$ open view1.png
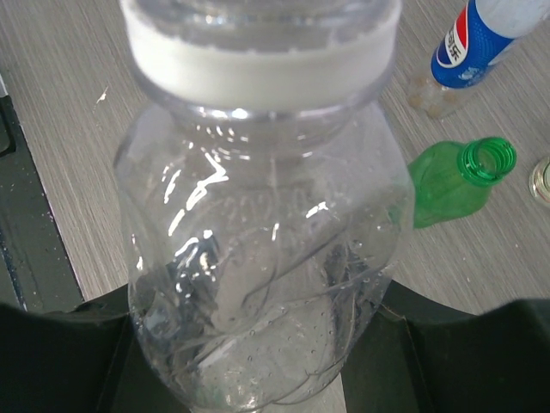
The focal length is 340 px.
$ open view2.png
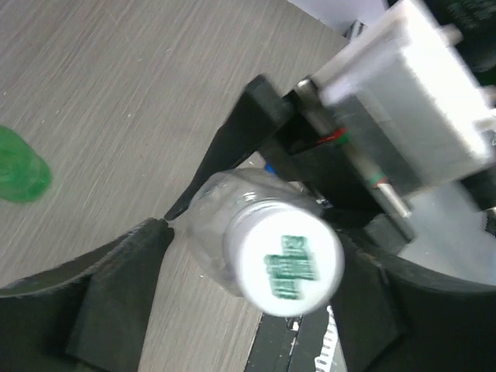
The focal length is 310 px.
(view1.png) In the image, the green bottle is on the right.
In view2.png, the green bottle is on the left.
